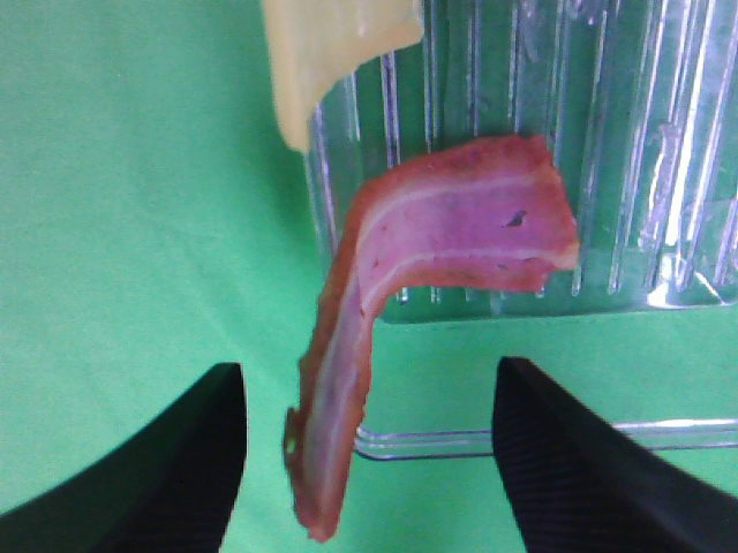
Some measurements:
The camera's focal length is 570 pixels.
- camera range to point [484, 351]: 195 millimeters
- farther item, point [541, 93] vs point [122, 474]: point [541, 93]
- point [531, 464] observed depth: 99 millimeters
- point [428, 136] depth value: 158 millimeters
- distance camera to point [700, 372]: 198 millimeters
